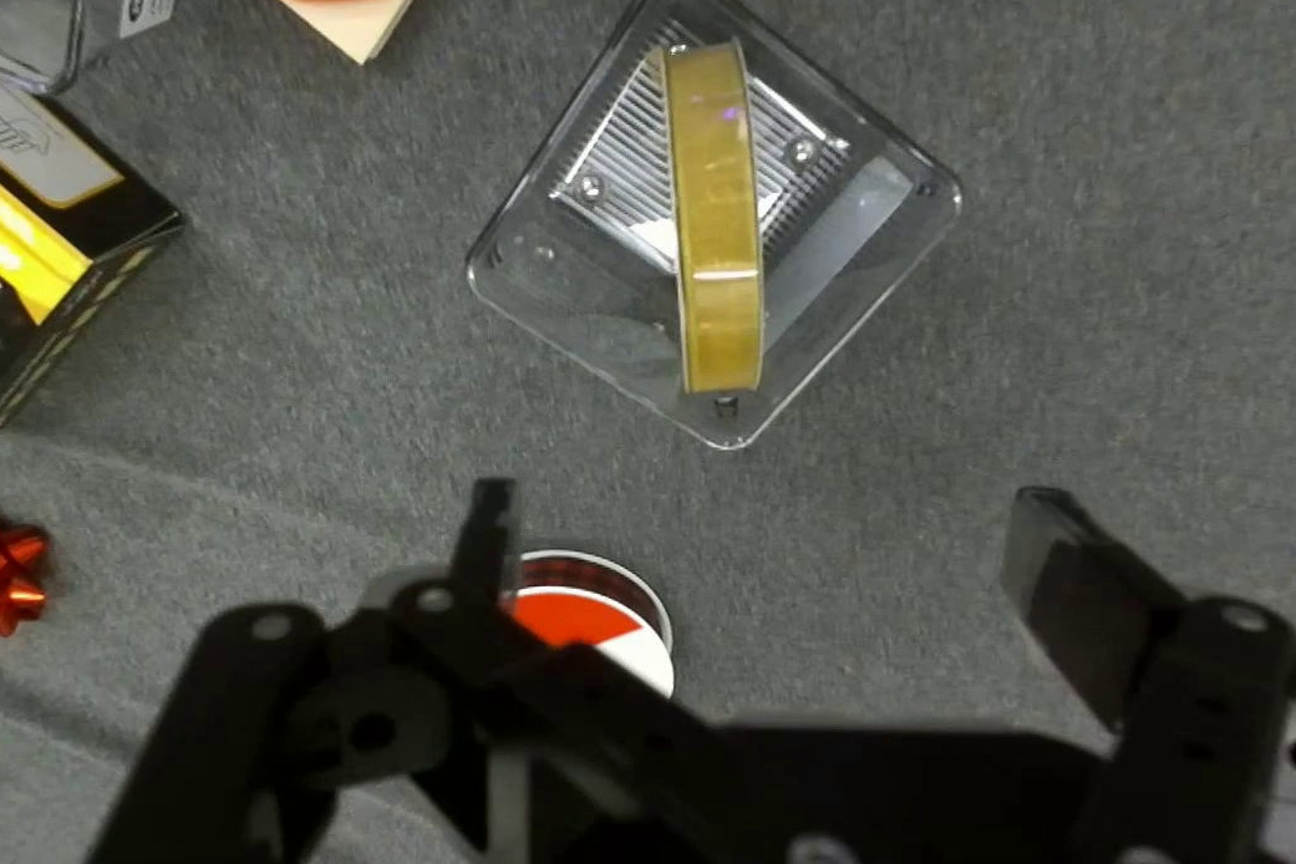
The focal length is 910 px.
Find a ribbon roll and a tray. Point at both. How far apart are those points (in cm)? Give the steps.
Ribbon roll: pixel (720, 218), depth ≈ 21.2 cm
Tray: pixel (567, 293), depth ≈ 33.8 cm
Gap across the image ≈ 4.1 cm
Depth gap = 33.8 − 21.2 = 12.6 cm
Distance = √(gap across the image² + depth gap²) = √(4.1² + 12.6²) = 13.3 cm
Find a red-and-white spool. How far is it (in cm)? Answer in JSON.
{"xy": [585, 616], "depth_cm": 38.6}
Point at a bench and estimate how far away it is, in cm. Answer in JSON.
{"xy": [280, 379], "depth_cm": 36.8}
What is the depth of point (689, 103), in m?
0.22
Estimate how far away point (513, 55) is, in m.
0.30
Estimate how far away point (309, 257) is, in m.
0.34
